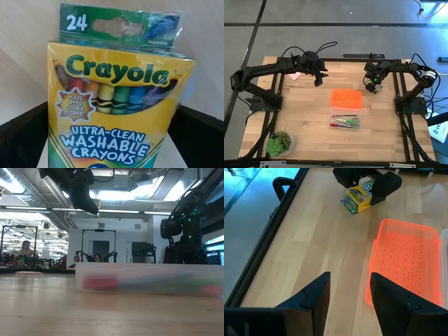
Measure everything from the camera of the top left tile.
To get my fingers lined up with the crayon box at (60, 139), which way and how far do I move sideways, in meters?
0.029 m left.
